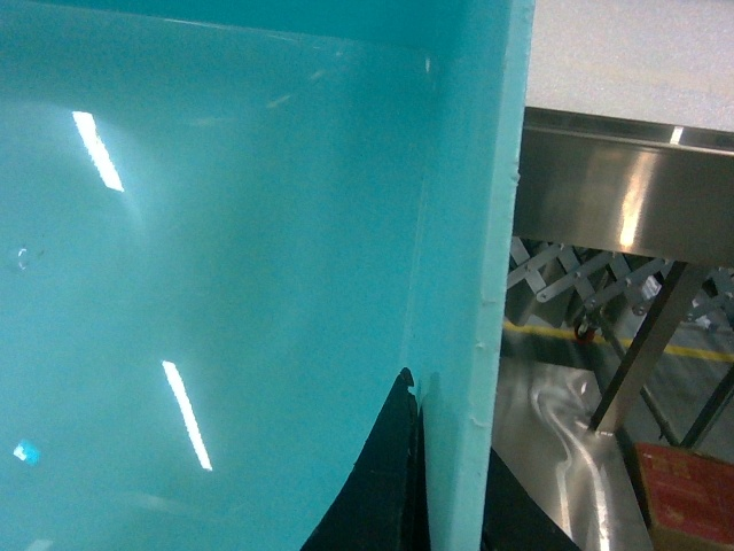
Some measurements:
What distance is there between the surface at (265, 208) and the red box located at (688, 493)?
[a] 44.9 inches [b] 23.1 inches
[a]

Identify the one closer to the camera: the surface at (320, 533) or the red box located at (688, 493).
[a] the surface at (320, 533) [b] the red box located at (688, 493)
[a]

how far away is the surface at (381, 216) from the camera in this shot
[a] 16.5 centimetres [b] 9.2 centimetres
[a]

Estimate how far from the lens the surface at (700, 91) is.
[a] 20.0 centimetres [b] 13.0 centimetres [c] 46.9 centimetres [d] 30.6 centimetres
[d]

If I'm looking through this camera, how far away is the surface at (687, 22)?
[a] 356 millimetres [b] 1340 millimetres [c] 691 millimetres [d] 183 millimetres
[a]

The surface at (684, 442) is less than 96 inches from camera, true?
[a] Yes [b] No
[a]

